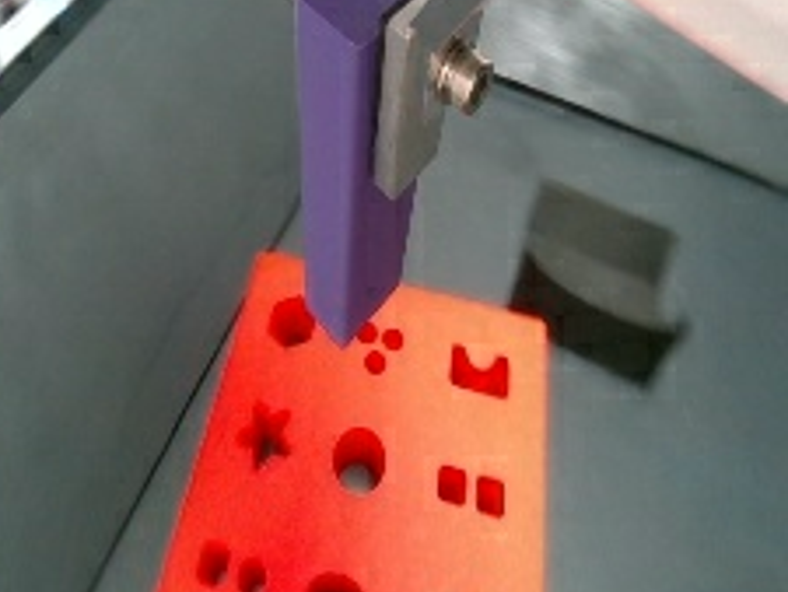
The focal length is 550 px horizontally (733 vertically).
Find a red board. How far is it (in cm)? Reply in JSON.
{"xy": [390, 485], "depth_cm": 36.0}
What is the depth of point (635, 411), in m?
0.432
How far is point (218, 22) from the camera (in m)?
0.493
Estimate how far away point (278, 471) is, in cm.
36.6
